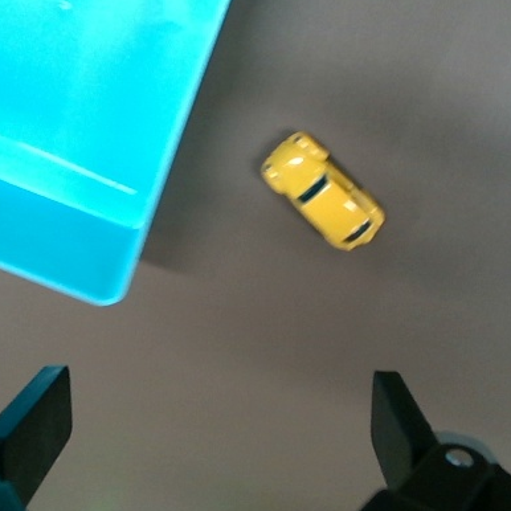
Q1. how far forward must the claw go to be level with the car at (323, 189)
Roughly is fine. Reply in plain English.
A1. That'd be 9 inches.

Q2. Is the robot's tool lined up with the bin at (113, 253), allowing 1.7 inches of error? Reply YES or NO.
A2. NO

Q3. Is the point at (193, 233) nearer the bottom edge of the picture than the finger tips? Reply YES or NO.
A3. NO.

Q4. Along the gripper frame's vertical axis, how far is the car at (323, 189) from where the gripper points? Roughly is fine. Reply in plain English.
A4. It's 2 inches up in the gripper's frame.

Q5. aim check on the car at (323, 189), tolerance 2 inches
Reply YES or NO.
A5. NO

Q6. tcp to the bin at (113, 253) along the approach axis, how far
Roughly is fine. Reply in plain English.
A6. Estimated 9 inches.

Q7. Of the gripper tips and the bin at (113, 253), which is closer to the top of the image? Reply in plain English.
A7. The bin at (113, 253) is nearer the top of the image than the gripper tips.

